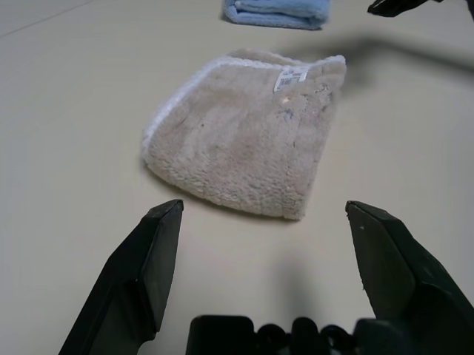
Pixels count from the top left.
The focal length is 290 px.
Width of the towel located at (247, 158) please.
a: 2 inches
b: 5 inches
=> b
distance from camera to the towel located at (247, 158)?
a: 3 inches
b: 8 inches
c: 36 inches
d: 17 inches
=> b
